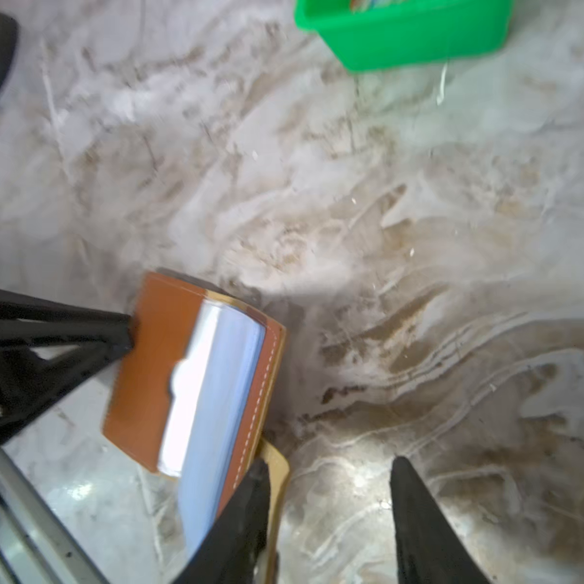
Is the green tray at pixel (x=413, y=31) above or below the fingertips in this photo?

above

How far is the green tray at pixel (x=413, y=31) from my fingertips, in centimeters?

~16.2 centimeters

